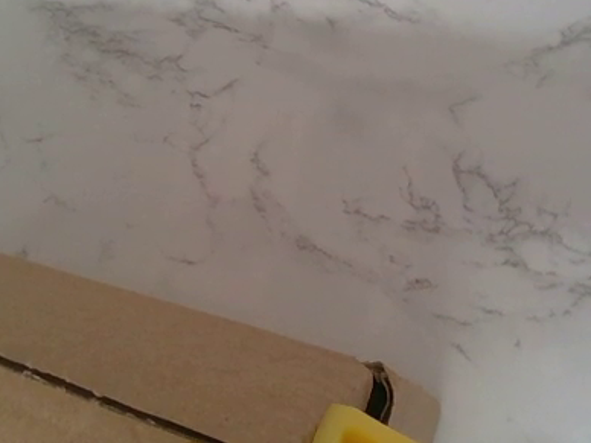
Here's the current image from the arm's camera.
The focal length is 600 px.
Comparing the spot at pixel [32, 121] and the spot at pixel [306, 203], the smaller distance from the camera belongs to the spot at pixel [306, 203].
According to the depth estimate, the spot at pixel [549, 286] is 256 mm from the camera.
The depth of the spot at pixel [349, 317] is 278 mm.
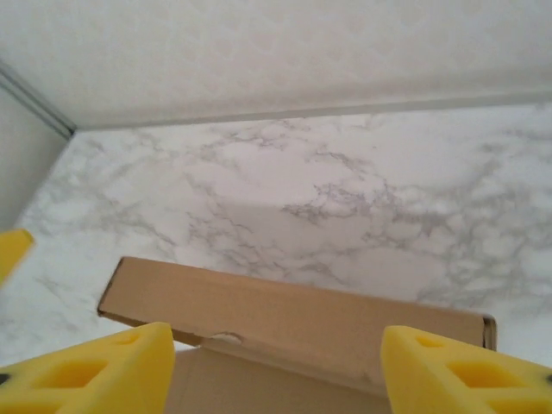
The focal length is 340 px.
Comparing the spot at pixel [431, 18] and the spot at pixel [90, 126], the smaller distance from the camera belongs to the spot at pixel [431, 18].
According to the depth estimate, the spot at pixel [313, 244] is 422 mm from the camera.
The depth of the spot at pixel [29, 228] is 640 mm.
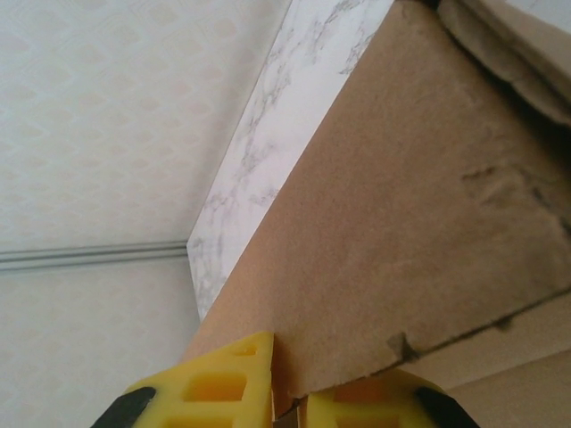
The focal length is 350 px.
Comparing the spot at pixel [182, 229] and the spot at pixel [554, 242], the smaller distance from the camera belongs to the spot at pixel [554, 242].
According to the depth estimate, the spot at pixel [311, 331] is 77 mm from the camera.
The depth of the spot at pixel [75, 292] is 719 mm.
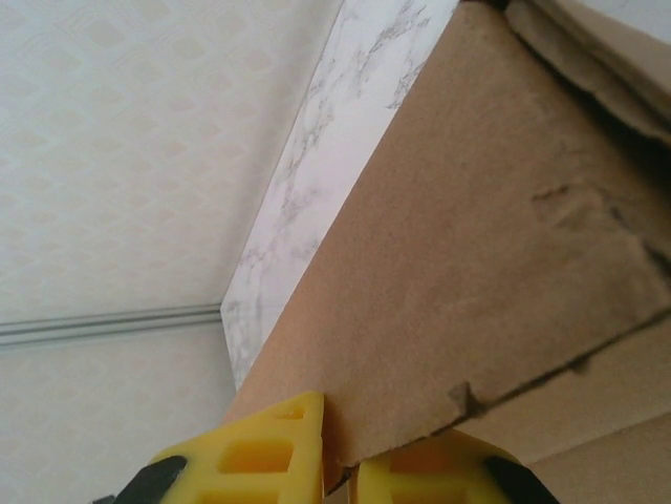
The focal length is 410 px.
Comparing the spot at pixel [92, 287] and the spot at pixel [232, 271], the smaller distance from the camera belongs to the spot at pixel [92, 287].
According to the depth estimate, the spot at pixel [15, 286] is 604 mm from the camera.
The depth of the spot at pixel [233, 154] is 529 mm.
